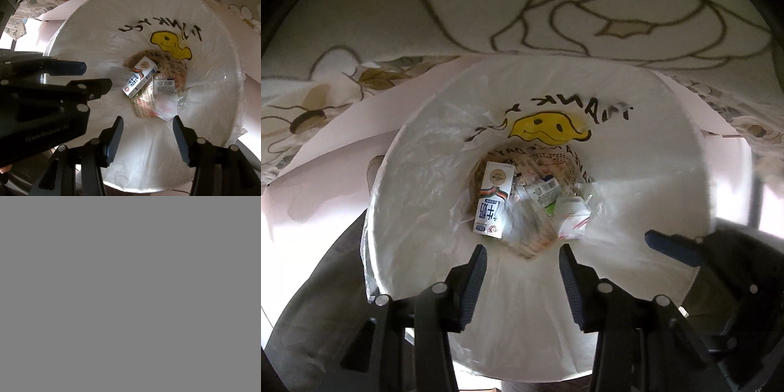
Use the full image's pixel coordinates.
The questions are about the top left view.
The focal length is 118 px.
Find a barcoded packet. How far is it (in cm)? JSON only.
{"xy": [164, 84], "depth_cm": 31.6}
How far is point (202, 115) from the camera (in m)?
0.145
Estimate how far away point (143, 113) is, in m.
0.359
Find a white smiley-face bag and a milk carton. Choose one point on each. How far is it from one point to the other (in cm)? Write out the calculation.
White smiley-face bag: at (149, 166), depth ≈ 14.7 cm
Milk carton: at (141, 78), depth ≈ 33.0 cm
Offset across the image ≈ 14.7 cm
Depth offset = 33.0 - 14.7 = 18.3 cm
Total distance = √(offset across the image² + depth offset²) = √(14.7² + 18.3²) = 23.5 cm
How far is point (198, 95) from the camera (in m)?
0.176
